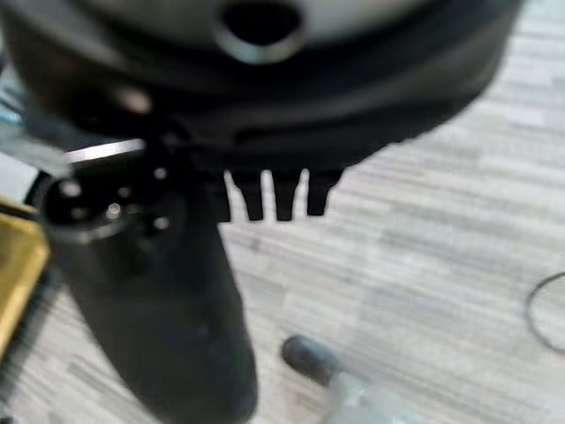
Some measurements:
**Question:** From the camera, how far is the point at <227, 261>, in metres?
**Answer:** Approximately 0.074 meters

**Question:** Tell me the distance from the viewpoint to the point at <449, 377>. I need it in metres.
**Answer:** Approximately 0.501 meters

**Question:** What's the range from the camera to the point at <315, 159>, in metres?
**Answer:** Approximately 0.067 meters

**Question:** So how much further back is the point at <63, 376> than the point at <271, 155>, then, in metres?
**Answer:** Approximately 0.667 meters

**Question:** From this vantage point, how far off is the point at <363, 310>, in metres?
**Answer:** Approximately 0.571 meters

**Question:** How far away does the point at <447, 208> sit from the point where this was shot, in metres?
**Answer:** Approximately 0.596 meters

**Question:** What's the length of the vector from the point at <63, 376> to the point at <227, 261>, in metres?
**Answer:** Approximately 0.980 meters

